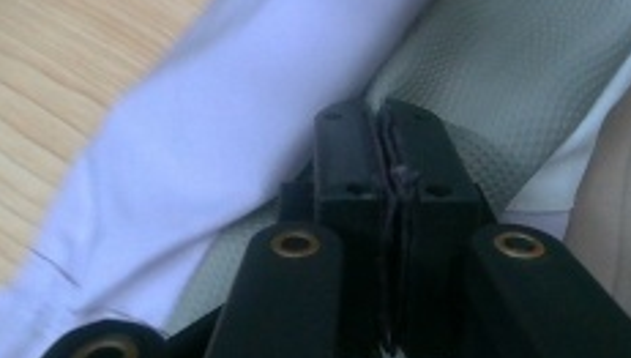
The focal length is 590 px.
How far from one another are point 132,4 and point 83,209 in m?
0.082

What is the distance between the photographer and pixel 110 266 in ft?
0.386

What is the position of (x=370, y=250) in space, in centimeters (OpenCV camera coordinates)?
(0.7, 0.9, 8.1)

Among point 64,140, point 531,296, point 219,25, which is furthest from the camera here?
point 64,140

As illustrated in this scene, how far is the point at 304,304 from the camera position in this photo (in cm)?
6.3

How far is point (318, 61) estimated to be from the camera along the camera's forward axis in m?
0.108

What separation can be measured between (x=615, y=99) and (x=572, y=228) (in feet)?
0.085

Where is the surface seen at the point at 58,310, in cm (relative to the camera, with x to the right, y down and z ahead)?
(-5.2, 2.6, 12.2)

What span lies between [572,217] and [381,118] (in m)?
0.041

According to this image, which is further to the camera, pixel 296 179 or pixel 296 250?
pixel 296 179

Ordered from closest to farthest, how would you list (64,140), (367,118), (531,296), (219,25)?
1. (531,296)
2. (367,118)
3. (219,25)
4. (64,140)

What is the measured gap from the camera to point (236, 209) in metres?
0.108

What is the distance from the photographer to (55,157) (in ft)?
0.546

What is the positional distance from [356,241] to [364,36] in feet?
0.149

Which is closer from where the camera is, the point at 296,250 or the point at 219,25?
the point at 296,250

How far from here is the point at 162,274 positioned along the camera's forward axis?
0.116m

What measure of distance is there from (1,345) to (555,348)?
111 millimetres

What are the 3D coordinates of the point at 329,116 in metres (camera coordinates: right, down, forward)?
(0.002, -0.011, 0.103)

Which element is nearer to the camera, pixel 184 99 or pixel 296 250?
pixel 296 250

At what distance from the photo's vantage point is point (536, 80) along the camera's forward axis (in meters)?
0.108

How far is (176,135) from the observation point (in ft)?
0.362

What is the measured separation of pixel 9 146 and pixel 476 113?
13.4 cm

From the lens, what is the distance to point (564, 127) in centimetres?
10.5
